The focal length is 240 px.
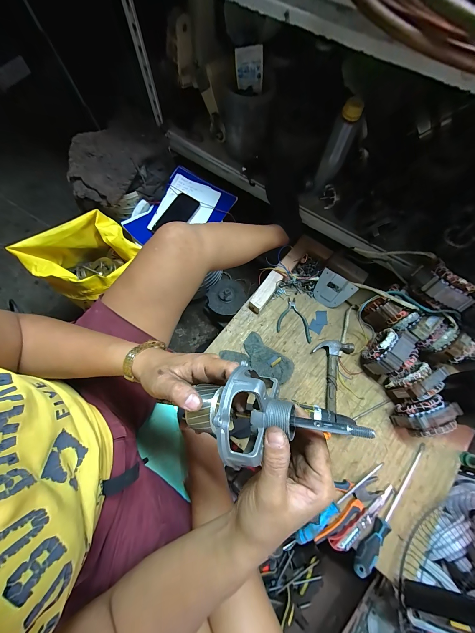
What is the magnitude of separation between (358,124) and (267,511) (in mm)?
756

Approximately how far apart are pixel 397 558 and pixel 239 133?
109.9 centimetres

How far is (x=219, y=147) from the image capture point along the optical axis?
73.1cm

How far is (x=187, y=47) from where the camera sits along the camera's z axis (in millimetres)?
667

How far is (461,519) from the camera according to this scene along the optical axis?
1.856 feet

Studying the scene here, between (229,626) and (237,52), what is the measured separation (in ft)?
3.542

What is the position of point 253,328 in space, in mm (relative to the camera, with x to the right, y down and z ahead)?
(46, 32, 677)

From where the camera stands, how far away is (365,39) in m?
0.360

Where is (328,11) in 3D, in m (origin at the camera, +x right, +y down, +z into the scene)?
(0.138, -0.463, 0.357)

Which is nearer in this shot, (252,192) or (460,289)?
(460,289)

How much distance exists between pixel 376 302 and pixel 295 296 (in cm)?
20.5

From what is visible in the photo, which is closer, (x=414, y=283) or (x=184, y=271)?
(x=184, y=271)

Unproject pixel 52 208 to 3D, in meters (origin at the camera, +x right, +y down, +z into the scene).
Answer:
(-1.013, -0.594, 1.288)

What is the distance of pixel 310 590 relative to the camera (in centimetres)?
66.3

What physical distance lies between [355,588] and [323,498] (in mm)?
764

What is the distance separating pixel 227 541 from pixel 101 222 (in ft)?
2.484

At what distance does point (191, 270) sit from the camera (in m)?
0.435

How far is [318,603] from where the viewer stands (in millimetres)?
657

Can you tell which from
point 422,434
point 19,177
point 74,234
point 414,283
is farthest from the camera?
point 19,177

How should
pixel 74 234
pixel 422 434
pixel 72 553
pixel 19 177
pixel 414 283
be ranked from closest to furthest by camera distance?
1. pixel 72 553
2. pixel 422 434
3. pixel 414 283
4. pixel 74 234
5. pixel 19 177

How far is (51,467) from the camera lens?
23.7 centimetres

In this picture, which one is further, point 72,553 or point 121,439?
point 121,439

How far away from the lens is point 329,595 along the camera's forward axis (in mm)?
658
